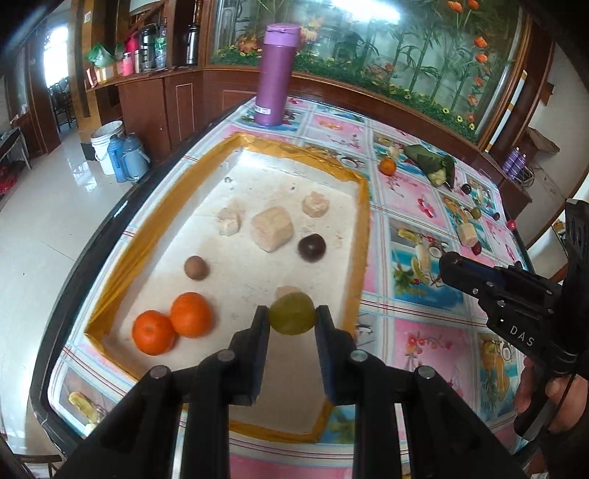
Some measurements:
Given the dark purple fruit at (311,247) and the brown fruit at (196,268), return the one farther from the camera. the dark purple fruit
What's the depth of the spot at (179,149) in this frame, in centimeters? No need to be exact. 30cm
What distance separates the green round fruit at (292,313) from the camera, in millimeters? 109mm
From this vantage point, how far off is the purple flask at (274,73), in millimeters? 311mm
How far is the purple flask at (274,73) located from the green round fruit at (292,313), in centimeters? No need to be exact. 41cm
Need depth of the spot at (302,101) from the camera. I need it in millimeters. 481mm
